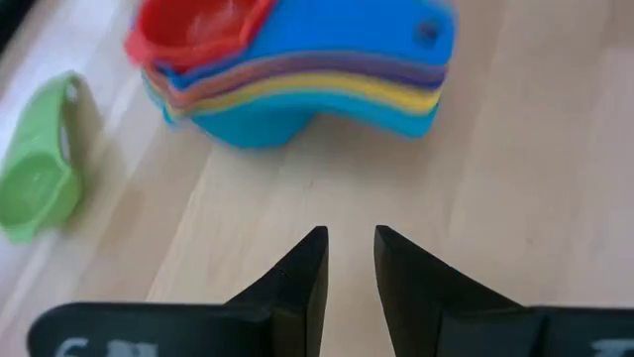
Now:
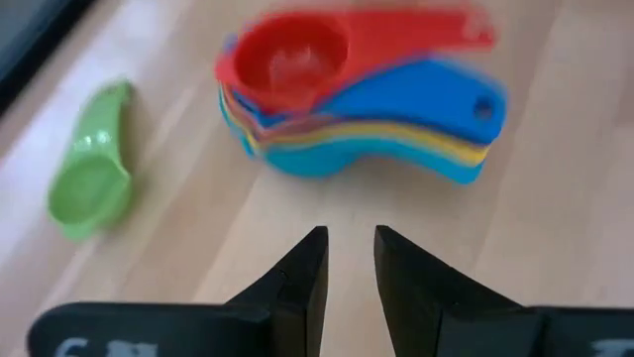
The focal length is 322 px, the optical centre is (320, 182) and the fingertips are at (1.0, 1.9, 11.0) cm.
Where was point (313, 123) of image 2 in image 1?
[235, 77]
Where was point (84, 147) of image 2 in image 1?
[26, 147]
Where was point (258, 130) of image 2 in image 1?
[173, 94]
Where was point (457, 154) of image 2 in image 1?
[404, 98]
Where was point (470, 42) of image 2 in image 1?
out of view
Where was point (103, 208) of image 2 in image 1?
[47, 207]
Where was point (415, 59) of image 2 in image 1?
out of view
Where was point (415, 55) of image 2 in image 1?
out of view
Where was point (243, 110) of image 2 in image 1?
[159, 76]
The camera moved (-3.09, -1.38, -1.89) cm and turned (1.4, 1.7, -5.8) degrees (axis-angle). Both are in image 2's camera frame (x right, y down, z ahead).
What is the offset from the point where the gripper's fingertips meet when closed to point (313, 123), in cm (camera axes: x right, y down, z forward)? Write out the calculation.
Match in image 1: (235, 77)
Lens distortion: small
Without the rotation = (235, 77) rotated by (-1.4, -1.7, 5.8) degrees = (236, 76)
Parallax in x = 236 − 313 = -77 px
Pixels from centre = 236 − 320 = -84 px
Depth = (focal length × move right − pixels from centre × move ahead) / parallax = (322 × (-3.09) − (-84) × (-1.89)) / (-77) = (-994.98 − 158.76) / (-77) = -1153.74 / (-77) = 15.0 cm
Right of the camera = (x − centre x) × depth / focal length = (313 − 320) × 15.0 / 322 = -0.3 cm
Down from the camera = (y − centre y) × depth / focal length = (123 − 182) × 15.0 / 322 = -2.7 cm
From the fingertips = (right, down, depth) − fingertips = (-0.3, -2.7, 15.0) − (1.0, 1.9, 11.0) = (-1.3, -4.6, 4.0) cm
Between the fingers? no
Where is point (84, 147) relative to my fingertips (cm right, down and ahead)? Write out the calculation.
Match in image 1: (26, 147)
Lens distortion: small
Without the rotation = (26, 147) rotated by (-1.4, -1.7, 5.8) degrees = (14, 123)
Parallax in x = 14 − 84 = -70 px
Pixels from centre = 14 − 320 = -306 px
Depth = (focal length × move right − pixels from centre × move ahead) / parallax = (322 × (-3.09) − (-306) × (-1.89)) / (-70) = (-994.98 − 578.34) / (-70) = -1573.32 / (-70) = 22.5 cm
Right of the camera ≈ -16.7 cm
Down from the camera ≈ -2.5 cm
From the fingertips = (right, down, depth) − fingertips = (-16.7, -2.5, 22.5) − (1.0, 1.9, 11.0) = (-17.7, -4.4, 11.5) cm
Between the fingers? no
